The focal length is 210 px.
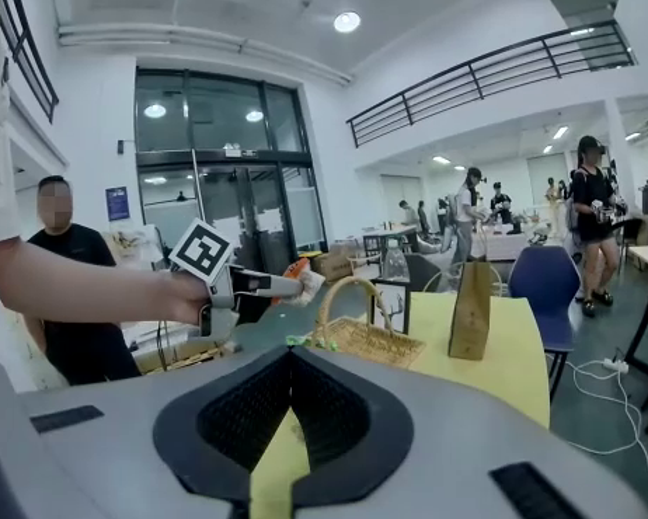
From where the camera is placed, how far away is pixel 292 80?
11.968 ft

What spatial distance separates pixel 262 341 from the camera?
2.225 meters

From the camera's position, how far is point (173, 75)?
234.2 centimetres

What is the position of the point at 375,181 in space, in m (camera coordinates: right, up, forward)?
(1.402, 2.057, 5.439)

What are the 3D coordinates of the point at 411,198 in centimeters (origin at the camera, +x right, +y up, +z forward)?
(303.2, 203.6, 692.9)

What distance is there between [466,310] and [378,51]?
5.812 m

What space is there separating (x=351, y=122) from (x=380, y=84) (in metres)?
1.154

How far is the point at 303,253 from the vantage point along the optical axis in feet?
14.088

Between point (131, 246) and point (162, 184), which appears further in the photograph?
point (162, 184)

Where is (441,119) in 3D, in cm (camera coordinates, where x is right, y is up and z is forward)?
(230.2, 257.5, 335.6)

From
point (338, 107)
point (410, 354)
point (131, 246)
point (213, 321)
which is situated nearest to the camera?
point (213, 321)

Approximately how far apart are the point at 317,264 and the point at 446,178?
19.034ft

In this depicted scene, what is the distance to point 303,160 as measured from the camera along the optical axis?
13.678ft

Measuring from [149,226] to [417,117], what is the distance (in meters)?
5.141

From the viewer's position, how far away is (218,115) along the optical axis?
3.035 metres

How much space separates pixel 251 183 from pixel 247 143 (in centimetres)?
80.3

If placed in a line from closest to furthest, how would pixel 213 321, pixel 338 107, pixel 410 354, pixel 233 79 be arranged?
pixel 213 321 → pixel 410 354 → pixel 233 79 → pixel 338 107

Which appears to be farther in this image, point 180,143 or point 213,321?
point 180,143

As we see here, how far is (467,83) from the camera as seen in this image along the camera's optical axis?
2.836 meters

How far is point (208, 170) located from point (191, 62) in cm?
202.8

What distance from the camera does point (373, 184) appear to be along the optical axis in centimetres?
539.3

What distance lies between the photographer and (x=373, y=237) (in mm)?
4009

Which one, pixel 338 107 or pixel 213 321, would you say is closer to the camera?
pixel 213 321
